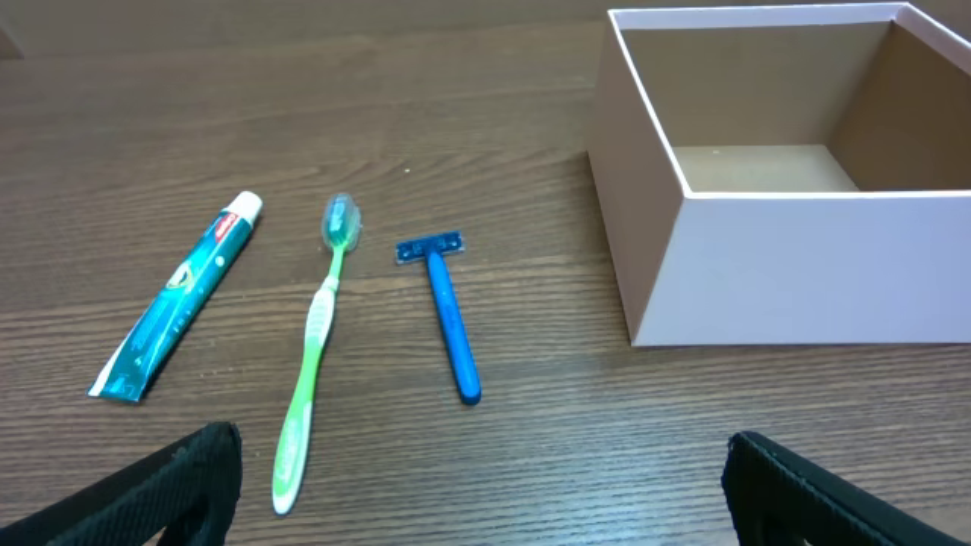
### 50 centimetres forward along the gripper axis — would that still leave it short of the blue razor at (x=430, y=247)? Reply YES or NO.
NO

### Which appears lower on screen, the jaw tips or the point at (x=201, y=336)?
the jaw tips

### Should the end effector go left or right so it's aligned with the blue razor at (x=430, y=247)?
left

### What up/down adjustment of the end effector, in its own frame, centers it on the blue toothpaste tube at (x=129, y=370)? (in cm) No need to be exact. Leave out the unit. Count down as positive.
8

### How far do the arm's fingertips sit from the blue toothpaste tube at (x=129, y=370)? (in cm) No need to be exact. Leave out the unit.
24

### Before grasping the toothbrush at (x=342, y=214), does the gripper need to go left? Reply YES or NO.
YES

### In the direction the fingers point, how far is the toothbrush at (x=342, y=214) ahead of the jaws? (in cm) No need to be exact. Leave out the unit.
22

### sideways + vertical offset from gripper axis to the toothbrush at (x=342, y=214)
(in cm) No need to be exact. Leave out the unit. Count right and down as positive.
(-9, 3)

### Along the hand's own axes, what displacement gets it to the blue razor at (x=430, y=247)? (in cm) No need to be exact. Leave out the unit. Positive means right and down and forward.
(-4, 5, 21)

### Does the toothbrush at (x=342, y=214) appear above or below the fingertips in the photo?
above

